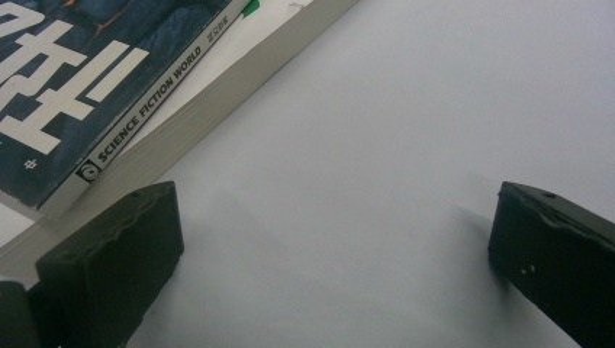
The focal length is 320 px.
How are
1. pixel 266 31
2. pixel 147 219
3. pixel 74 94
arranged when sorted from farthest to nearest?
pixel 266 31, pixel 74 94, pixel 147 219

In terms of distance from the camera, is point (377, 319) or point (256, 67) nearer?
point (377, 319)

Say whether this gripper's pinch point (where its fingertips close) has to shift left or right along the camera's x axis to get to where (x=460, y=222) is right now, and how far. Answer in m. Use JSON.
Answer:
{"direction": "right", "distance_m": 0.040}

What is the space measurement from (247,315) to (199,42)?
85 mm

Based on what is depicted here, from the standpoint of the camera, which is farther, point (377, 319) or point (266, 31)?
point (266, 31)

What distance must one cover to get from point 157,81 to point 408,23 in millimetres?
110

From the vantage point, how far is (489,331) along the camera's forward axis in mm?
85

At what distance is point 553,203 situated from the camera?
0.226ft

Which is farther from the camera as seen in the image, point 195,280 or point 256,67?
point 256,67

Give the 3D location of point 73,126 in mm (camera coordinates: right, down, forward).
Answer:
(-62, -13, 83)

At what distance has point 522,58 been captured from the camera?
13.1cm

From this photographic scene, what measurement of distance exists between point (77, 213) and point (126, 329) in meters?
0.04

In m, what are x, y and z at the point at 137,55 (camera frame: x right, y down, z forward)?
(-0.051, -0.036, 0.095)

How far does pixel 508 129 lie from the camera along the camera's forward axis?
0.12m

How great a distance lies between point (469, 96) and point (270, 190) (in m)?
0.09

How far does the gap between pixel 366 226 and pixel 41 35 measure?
0.12 metres

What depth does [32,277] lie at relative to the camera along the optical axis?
3.25 inches

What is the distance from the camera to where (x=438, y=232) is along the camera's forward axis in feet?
0.32

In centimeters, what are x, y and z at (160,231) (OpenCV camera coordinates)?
(-3.4, 1.3, 7.2)

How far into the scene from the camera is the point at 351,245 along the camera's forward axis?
3.77 inches

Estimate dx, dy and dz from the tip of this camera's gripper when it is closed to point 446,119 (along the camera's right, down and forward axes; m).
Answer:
(0.043, -0.029, 0.005)

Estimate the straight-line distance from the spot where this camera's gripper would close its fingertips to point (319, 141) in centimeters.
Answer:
2.1

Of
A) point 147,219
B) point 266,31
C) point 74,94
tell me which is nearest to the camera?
point 147,219

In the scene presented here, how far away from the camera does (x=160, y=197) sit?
73 millimetres

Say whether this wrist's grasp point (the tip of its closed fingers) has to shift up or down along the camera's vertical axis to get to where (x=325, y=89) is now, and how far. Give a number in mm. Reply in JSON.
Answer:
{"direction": "up", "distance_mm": 42}

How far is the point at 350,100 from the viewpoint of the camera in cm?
12.1

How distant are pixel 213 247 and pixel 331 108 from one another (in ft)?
0.21
